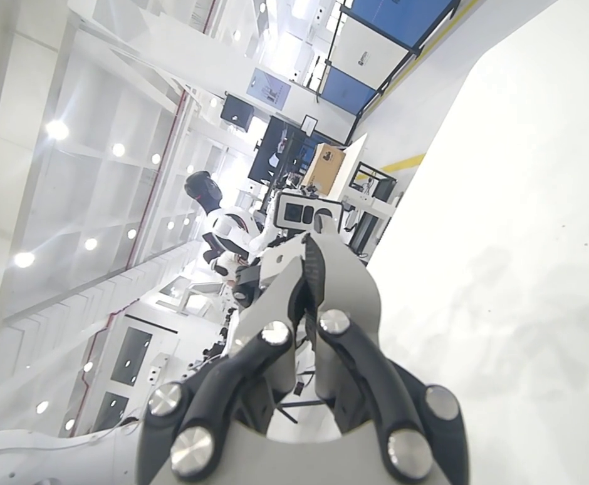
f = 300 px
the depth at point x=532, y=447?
In camera coordinates, point x=532, y=447 has a depth of 17.4 cm.
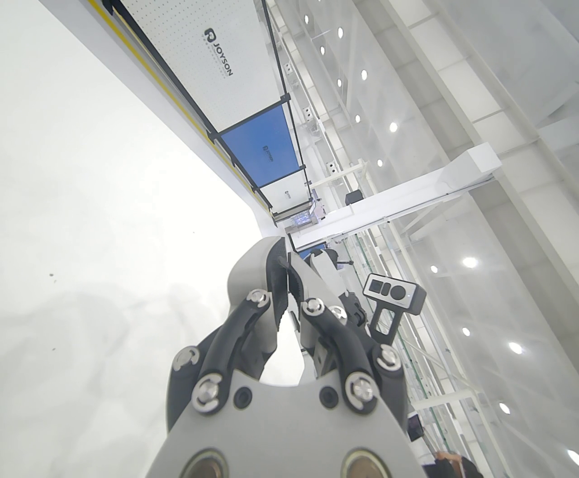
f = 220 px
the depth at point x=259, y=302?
In camera coordinates, point x=259, y=302 has a depth of 9.0 cm.
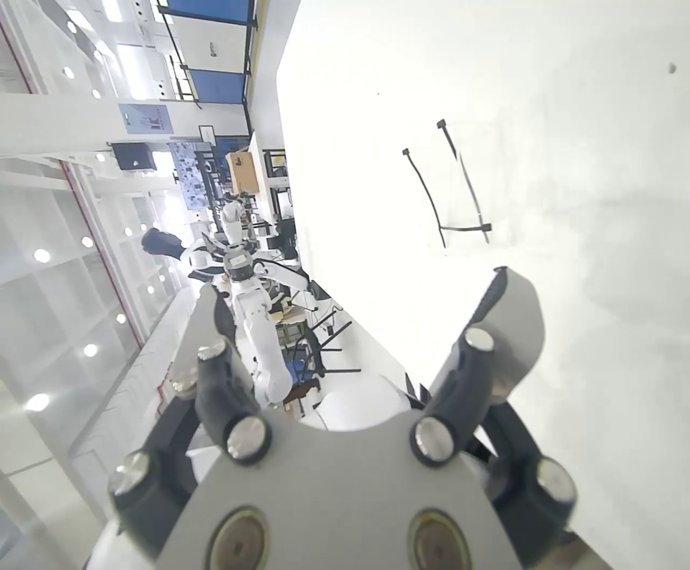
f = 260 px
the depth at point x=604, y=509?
In camera coordinates, point x=604, y=509 has a depth of 16.3 cm.
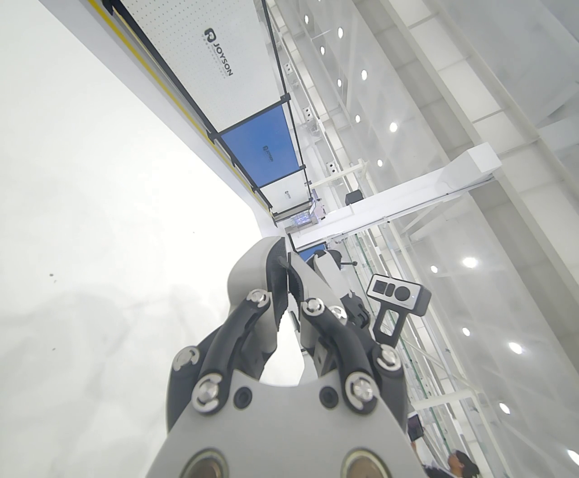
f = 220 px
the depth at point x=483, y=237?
In camera coordinates, point x=483, y=237 has a depth of 269.9 cm.
